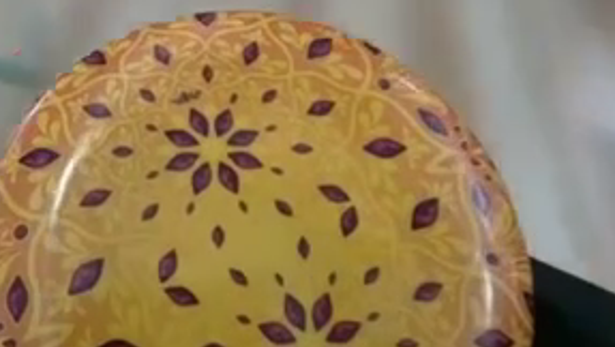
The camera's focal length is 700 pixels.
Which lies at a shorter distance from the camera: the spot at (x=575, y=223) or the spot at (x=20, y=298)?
The spot at (x=20, y=298)

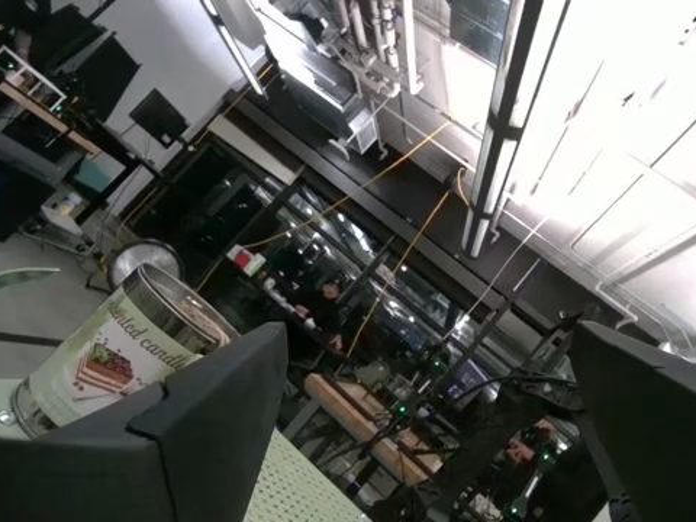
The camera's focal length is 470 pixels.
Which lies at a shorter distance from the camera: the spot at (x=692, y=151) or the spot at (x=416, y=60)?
The spot at (x=692, y=151)

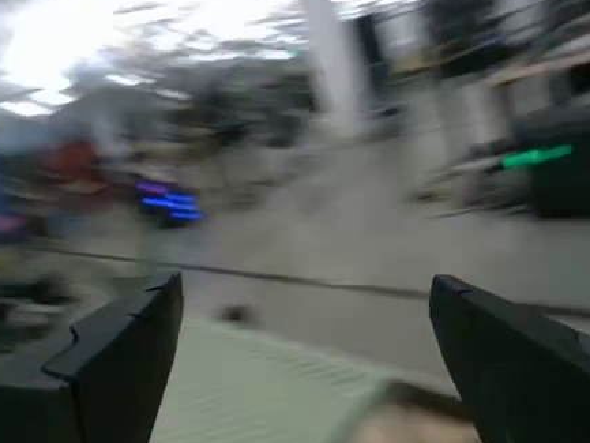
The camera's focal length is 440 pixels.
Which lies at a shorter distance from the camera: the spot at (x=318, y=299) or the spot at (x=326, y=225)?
The spot at (x=318, y=299)

